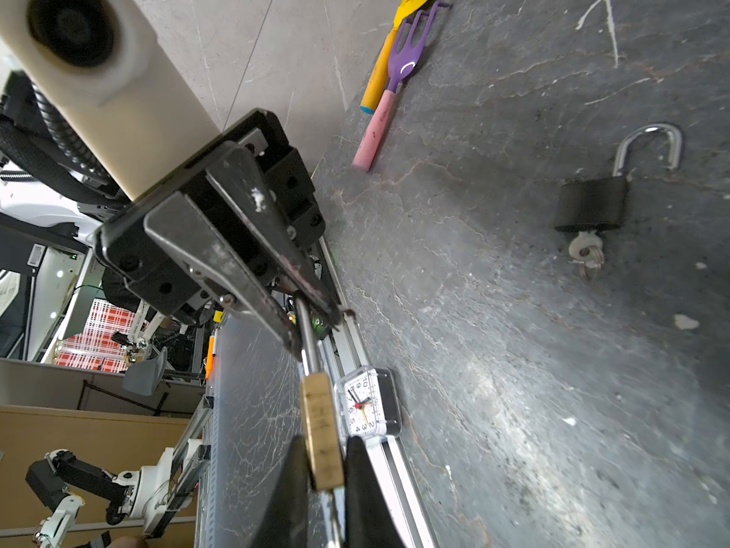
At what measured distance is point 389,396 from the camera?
28.6cm

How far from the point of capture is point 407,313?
1.022 ft

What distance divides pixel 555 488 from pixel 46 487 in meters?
0.89

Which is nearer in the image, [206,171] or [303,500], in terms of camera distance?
[303,500]

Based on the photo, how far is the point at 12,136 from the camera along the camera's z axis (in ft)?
0.43

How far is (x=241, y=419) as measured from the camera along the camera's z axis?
54.6 centimetres

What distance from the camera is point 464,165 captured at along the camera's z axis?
0.31 meters

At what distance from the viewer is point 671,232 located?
185 millimetres

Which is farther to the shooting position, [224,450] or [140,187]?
[224,450]

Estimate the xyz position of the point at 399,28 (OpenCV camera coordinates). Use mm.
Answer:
(44, -320, 438)

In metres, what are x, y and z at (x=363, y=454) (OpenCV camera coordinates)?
(-0.001, 0.046, 0.083)

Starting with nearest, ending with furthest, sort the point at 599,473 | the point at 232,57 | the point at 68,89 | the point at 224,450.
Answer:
the point at 68,89
the point at 599,473
the point at 232,57
the point at 224,450

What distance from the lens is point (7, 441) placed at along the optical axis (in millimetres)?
1533

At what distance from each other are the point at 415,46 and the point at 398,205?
0.20 metres

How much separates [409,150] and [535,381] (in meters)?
0.27

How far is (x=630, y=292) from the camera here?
0.19 meters

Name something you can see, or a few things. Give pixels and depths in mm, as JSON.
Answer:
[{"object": "black padlock", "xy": [592, 206], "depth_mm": 205}, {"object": "brass padlock", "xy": [321, 427], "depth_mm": 79}, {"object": "shackle", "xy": [308, 332], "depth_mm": 96}]

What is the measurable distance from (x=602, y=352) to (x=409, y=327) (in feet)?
0.48
